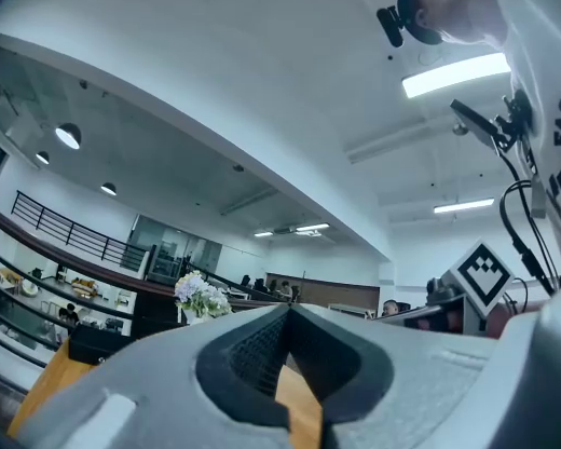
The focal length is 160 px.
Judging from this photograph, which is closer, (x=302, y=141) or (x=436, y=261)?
(x=302, y=141)

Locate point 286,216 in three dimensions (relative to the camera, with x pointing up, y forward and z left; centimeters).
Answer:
(28.9, 573.8, -20.5)

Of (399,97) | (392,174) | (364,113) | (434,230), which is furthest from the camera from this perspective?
(434,230)

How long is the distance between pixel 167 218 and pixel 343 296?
645.3 cm

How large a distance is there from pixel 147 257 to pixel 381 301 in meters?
7.245

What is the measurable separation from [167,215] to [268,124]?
5.380 m

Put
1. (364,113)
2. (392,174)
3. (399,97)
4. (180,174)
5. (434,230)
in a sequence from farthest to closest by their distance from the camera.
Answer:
(180,174)
(434,230)
(392,174)
(364,113)
(399,97)

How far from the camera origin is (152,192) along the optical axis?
488.4 centimetres

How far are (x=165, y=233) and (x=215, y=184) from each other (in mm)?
2986

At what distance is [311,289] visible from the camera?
537.7cm

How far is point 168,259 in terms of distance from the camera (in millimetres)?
5428

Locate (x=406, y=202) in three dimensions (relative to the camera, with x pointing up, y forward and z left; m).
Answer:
(0.515, 3.109, -2.865)

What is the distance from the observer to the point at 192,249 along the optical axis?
5770 millimetres

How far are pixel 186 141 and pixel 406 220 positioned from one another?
579.0 centimetres

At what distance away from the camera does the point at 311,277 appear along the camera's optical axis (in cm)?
548.9

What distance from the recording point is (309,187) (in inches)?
71.51

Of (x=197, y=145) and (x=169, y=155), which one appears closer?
(x=197, y=145)

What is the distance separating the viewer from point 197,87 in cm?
105.7

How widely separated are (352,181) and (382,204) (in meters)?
1.476

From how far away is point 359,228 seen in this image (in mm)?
2583

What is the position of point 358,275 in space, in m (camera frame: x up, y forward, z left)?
(-1.554, 4.451, -2.339)

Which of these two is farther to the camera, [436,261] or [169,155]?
[169,155]

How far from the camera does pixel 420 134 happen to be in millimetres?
1770
